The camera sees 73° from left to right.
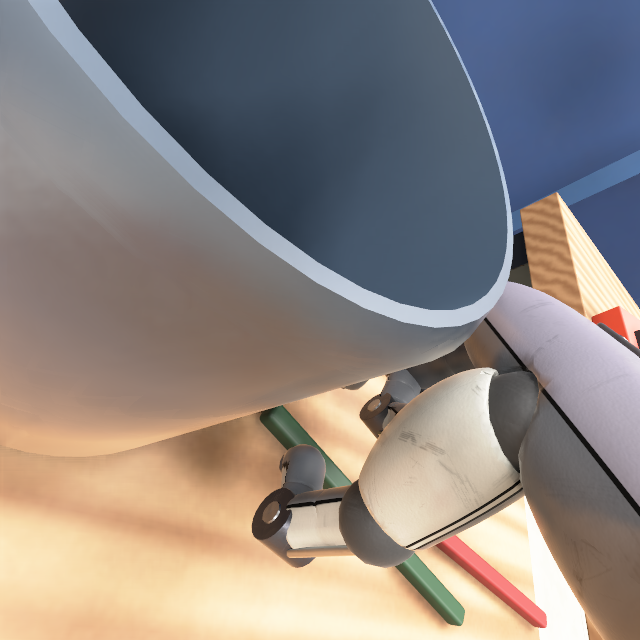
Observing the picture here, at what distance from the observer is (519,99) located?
1.11m

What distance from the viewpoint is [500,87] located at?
3.580 feet

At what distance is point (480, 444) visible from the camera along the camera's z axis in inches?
2.89

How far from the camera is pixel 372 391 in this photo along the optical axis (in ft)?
0.66

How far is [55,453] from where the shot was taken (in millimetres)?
100

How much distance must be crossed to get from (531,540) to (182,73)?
218.3 centimetres

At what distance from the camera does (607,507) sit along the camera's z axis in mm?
54

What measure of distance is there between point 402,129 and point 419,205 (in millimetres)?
20

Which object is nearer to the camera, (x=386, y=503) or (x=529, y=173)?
(x=386, y=503)

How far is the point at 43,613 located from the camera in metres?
0.10

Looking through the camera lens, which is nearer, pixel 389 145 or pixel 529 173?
pixel 389 145

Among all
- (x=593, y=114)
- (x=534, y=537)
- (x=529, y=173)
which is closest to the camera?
(x=593, y=114)

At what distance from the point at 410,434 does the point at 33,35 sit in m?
0.08

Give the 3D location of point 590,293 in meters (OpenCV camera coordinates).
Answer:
(0.317, -0.031, 0.501)

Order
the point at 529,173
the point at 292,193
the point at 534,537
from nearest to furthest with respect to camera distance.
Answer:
the point at 292,193, the point at 529,173, the point at 534,537

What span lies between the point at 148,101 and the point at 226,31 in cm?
3.1

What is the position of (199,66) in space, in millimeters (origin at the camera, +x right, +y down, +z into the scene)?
(-31, -65, 109)

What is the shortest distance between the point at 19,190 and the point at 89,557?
10.7cm

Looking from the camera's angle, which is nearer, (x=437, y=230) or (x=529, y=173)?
(x=437, y=230)

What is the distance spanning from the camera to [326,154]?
11.5 cm

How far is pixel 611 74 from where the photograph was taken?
1.03 m

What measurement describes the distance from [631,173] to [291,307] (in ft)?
7.97

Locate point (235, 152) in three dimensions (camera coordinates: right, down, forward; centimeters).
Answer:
(-2.5, -5.0, 12.9)
